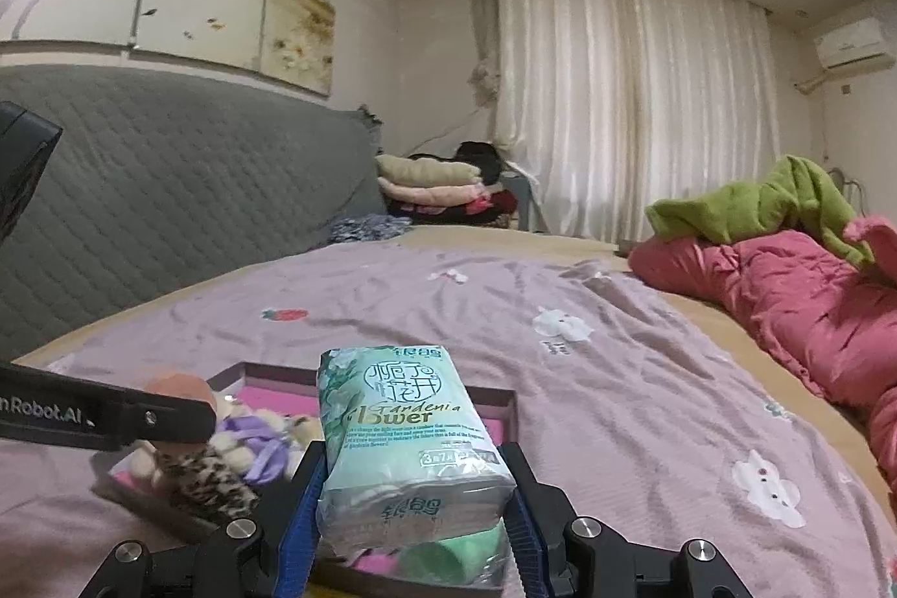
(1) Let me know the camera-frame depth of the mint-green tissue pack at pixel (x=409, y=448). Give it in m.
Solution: 0.099 metres
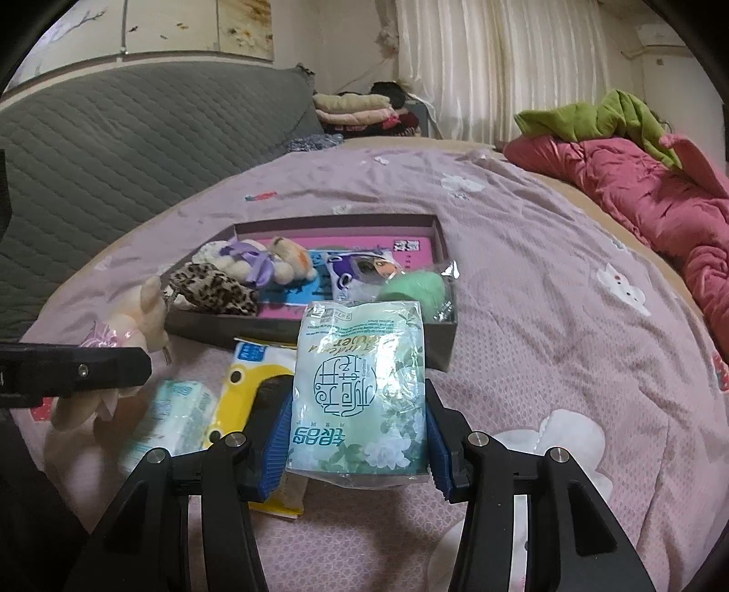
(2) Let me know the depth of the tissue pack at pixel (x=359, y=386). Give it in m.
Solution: 0.103 metres
